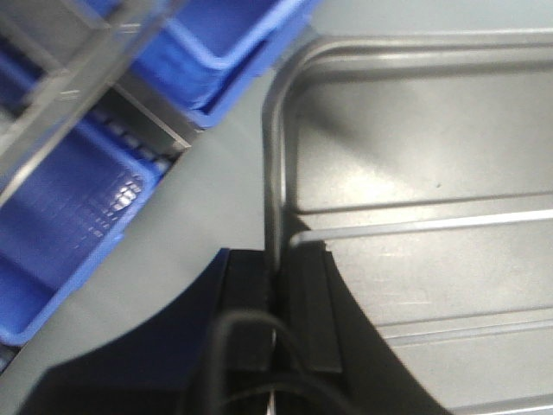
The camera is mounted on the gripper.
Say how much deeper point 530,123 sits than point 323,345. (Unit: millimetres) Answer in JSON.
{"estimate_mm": 63}
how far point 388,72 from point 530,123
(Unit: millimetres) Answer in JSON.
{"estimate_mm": 52}
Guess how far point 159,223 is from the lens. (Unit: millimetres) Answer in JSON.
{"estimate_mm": 913}
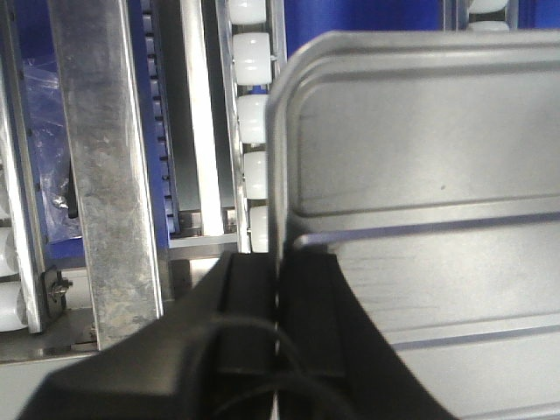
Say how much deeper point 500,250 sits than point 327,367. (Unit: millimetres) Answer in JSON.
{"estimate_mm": 62}
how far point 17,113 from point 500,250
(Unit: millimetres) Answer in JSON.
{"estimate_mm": 277}
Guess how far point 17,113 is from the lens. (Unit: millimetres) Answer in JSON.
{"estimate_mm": 274}
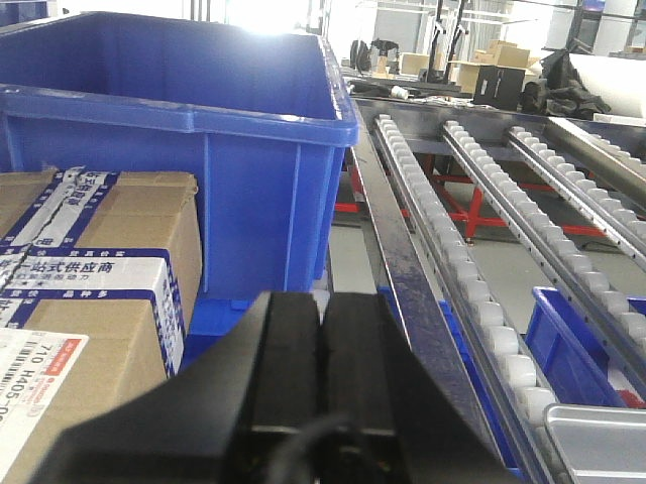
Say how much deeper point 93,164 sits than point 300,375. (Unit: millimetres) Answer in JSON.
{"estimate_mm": 258}
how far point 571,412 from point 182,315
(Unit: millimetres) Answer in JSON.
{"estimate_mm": 279}
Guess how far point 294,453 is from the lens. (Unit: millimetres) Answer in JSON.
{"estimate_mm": 76}
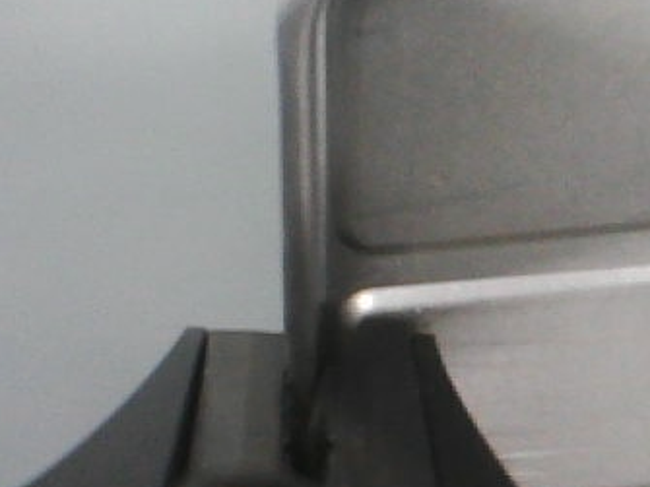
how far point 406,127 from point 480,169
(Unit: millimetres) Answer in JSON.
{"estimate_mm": 14}
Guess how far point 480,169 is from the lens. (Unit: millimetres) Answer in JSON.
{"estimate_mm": 142}
